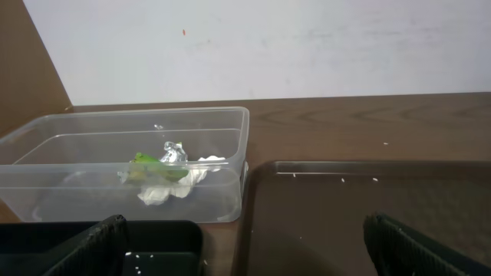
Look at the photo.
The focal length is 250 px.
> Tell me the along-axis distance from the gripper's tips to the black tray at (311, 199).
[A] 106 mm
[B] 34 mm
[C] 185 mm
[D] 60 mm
C
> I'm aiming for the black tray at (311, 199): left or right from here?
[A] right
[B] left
A
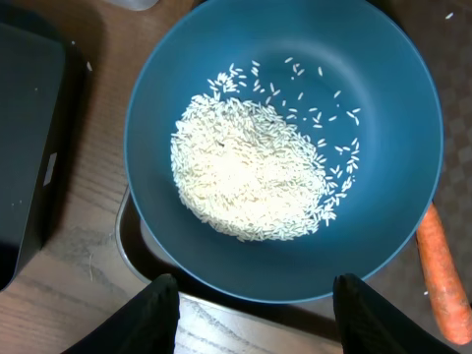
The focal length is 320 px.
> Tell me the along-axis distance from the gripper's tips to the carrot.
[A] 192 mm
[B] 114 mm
B
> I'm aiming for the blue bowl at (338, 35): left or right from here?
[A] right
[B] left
A
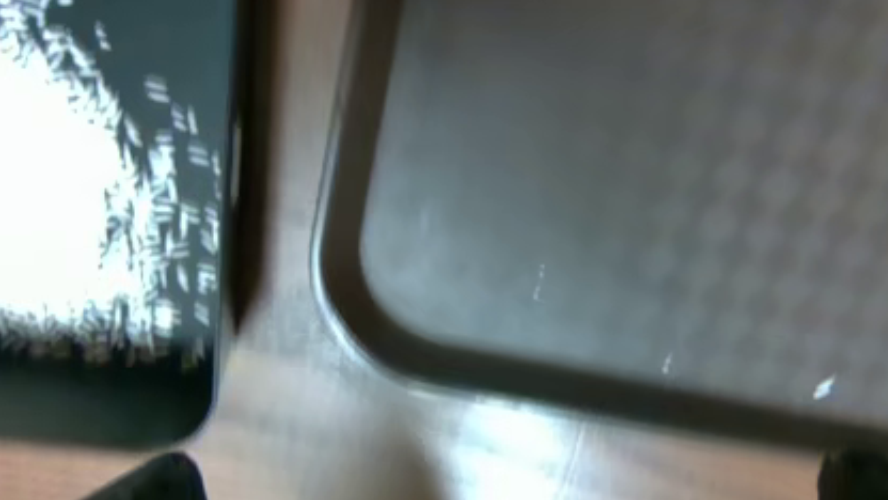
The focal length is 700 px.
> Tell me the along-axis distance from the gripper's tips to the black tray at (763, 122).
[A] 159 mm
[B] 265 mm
A
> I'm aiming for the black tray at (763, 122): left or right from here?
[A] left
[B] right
B
